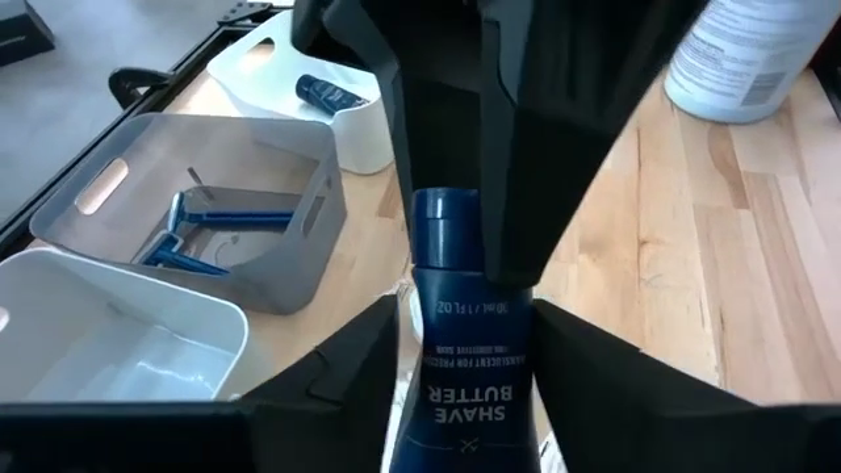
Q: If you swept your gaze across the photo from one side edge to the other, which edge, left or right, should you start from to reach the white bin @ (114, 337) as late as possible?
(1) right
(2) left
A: 1
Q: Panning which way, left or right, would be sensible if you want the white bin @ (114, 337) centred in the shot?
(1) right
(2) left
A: 2
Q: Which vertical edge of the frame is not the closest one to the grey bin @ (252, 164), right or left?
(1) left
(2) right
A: 2
